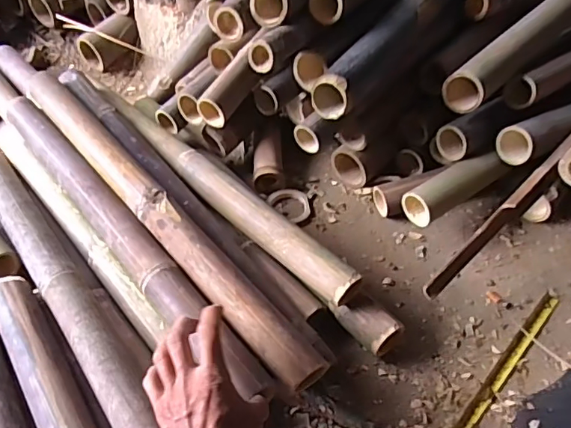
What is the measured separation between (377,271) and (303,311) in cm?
16.1

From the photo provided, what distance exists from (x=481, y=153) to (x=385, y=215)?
0.16 m

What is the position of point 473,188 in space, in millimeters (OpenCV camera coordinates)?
(272, -33, 764)

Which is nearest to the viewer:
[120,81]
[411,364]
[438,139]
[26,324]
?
[26,324]

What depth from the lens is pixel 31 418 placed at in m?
0.52

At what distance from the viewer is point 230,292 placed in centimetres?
58.3

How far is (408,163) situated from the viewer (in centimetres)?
86.2

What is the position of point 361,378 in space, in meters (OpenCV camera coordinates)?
(0.099, 0.217, 0.639)

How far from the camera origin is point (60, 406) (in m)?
0.50

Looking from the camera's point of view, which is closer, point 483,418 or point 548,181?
point 483,418

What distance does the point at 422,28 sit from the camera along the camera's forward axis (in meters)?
0.79

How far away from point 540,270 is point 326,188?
346 mm

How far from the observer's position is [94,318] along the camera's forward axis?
23.06 inches

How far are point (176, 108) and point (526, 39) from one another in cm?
51.2

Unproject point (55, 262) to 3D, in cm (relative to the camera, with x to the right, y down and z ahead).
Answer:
(-31.2, 6.5, 63.1)

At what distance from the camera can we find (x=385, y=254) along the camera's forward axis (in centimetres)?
78.0

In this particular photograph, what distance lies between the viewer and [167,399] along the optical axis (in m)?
0.46

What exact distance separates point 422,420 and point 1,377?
1.710 ft

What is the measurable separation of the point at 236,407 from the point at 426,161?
0.55 m

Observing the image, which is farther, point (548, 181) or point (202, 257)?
point (548, 181)

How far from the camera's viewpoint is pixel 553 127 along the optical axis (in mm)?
739

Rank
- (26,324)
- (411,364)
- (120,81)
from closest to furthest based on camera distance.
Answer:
1. (26,324)
2. (411,364)
3. (120,81)

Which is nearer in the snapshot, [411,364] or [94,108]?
[411,364]
